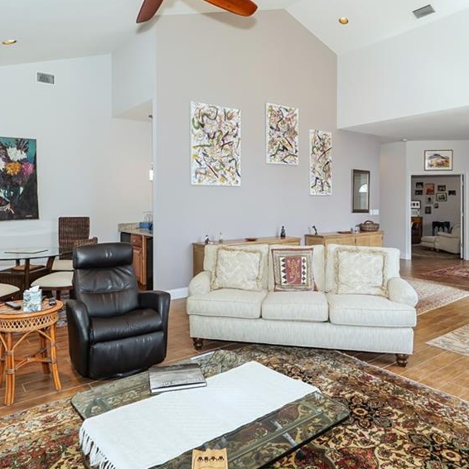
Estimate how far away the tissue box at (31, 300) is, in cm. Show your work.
Opposite edges: (32, 286), (32, 312)
Physical size: about 18.9 cm
Size in pixels = 312 - 286 = 26 px
Focal length: about 380 px
Distance = focal length * physical size / size in pixels = 380 * 18.9 / 26 = 276.2 cm
